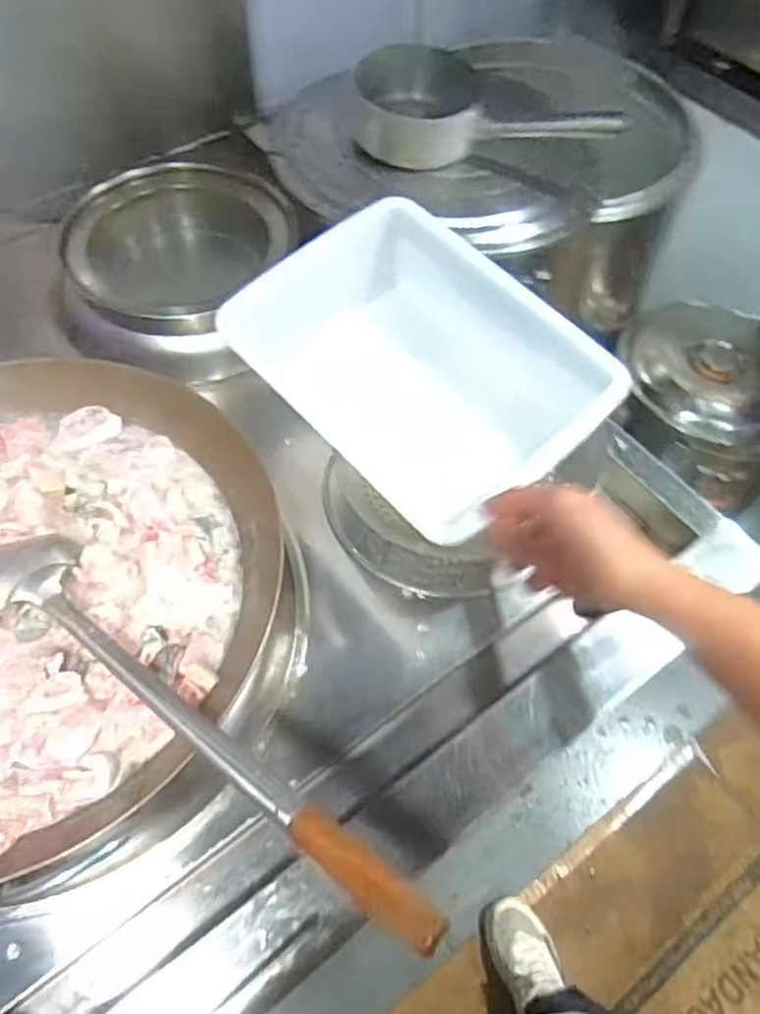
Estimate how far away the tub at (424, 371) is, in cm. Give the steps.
Endpoints: (308, 242), (547, 476)
True size ≈ 36.7 cm
Apparent size = √((547 - 308)² + (476 - 242)²) = 334 px
Focal length ≈ 710 px
Distance = focal length × true size / apparent size = 710 × 36.7 / 334 = 78.0 cm
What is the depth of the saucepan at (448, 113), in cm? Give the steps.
Endpoints: (356, 113), (624, 115)
True size ≈ 39.3 cm
Apparent size = √((624 - 356)² + (115 - 113)²) = 268 px
Distance = focal length × true size / apparent size = 710 × 39.3 / 268 = 104.1 cm
